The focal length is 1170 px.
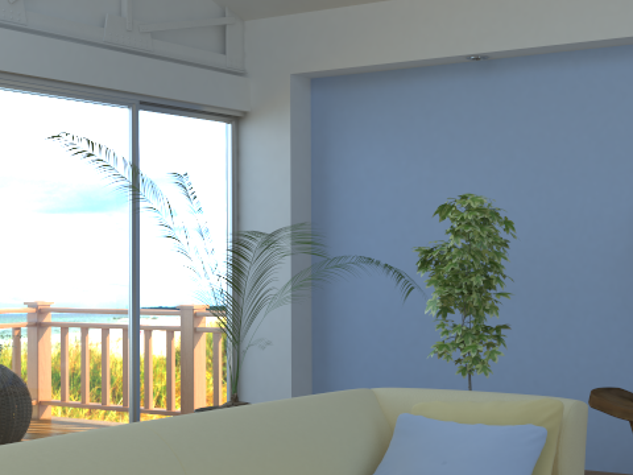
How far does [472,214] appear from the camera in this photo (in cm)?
493

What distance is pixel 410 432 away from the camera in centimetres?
374

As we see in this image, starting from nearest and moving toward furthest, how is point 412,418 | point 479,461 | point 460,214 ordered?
point 479,461
point 412,418
point 460,214

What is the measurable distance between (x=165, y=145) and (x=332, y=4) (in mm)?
1245

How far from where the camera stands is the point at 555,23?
19.4 ft

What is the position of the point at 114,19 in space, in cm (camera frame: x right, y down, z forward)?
(-106, -115, 631)

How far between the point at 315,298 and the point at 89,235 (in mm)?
1509

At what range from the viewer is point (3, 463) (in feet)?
9.17

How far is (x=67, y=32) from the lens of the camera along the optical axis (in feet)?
19.9

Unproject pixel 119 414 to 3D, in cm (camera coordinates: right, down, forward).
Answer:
(-104, 94, 632)

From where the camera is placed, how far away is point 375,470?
12.4 feet

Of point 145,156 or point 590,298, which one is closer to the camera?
point 590,298

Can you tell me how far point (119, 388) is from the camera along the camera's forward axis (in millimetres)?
6326

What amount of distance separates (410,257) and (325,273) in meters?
0.61

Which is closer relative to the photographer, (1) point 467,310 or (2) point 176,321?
(1) point 467,310

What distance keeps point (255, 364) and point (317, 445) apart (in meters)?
3.49

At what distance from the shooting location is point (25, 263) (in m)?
5.85

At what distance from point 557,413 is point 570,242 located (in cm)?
264

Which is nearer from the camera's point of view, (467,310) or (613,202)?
(467,310)

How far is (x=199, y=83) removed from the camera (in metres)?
6.76

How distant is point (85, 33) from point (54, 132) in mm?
552

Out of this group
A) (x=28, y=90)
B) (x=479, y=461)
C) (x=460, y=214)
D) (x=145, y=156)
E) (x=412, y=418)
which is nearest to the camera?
(x=479, y=461)

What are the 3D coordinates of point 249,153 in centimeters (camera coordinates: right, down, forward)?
(-40, -50, 712)
